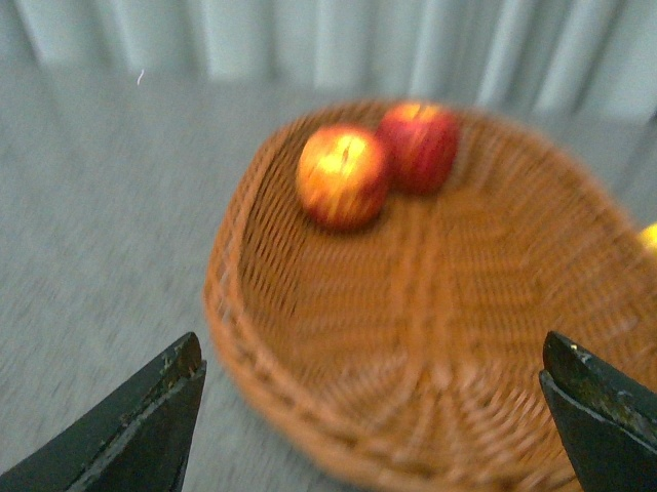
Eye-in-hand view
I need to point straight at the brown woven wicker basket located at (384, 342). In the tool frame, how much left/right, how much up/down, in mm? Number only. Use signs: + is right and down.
(23, 92)
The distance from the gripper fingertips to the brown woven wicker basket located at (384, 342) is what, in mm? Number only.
137
